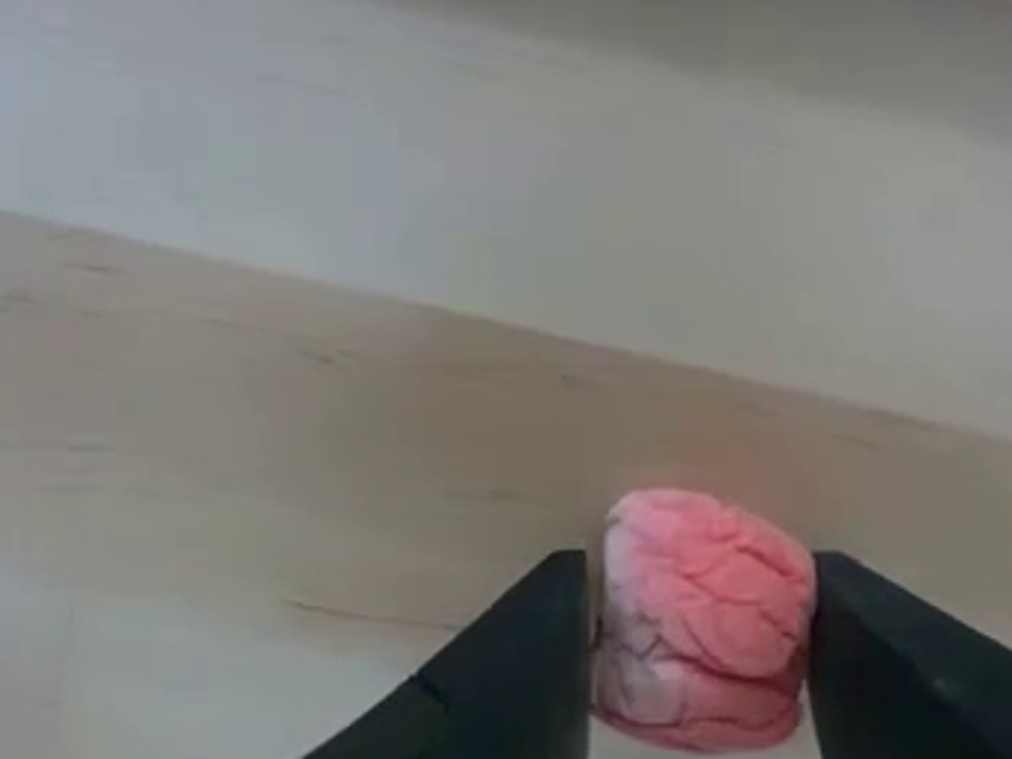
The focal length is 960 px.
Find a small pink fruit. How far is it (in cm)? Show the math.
Pixel: (704, 619)
Opposite edges: (690, 747), (715, 499)
Size in pixels = √((715 - 690)² + (747 - 499)²) = 249 px
True size ≈ 2.5 cm
Distance from the camera = focal length × true size / size in pixels = 960 × 2.5 / 249 = 9.6 cm
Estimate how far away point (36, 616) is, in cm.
11.6
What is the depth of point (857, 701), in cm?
8.8
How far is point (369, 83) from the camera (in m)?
0.101
